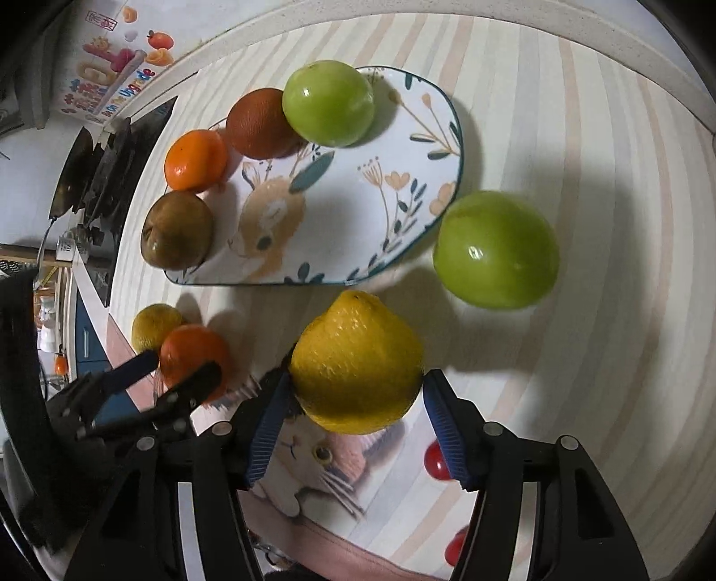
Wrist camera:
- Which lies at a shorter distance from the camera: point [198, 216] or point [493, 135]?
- Point [493, 135].
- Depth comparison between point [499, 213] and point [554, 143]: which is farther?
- Point [554, 143].
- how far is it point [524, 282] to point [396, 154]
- ~108 mm.
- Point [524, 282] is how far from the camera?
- ~92 mm.
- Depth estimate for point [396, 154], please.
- ~149 mm.
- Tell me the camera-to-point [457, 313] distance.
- ~142 mm.
